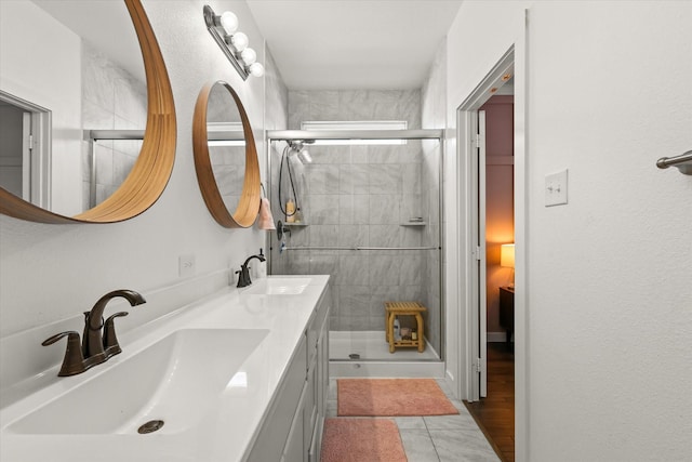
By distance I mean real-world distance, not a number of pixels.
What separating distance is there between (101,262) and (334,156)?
228 cm

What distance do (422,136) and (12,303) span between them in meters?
2.72

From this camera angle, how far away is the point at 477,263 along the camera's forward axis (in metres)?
2.47

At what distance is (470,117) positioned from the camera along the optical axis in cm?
250

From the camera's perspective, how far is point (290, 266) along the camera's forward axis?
3148mm

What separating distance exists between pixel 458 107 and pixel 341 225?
1.29 m

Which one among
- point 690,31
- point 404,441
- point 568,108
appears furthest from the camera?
point 404,441

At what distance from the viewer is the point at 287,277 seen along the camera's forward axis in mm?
2465

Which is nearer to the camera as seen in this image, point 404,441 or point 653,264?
point 653,264

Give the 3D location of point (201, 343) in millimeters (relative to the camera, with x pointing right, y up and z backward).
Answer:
(-432, -337, -1121)

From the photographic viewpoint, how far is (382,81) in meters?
3.75

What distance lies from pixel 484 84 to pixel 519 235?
983 mm

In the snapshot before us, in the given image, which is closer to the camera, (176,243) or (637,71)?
(637,71)

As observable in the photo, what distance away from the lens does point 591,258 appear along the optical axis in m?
1.12

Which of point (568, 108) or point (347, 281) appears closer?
point (568, 108)

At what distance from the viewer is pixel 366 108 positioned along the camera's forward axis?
13.1ft

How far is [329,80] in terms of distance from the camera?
374cm

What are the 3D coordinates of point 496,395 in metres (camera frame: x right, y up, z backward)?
(1.04, -1.13, -2.57)

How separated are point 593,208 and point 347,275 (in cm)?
225

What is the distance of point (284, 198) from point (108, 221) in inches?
84.2

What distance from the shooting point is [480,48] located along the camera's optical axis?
6.82ft

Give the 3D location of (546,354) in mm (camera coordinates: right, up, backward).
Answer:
(735, -452, -1372)

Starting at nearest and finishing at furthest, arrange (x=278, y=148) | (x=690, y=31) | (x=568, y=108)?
(x=690, y=31) → (x=568, y=108) → (x=278, y=148)
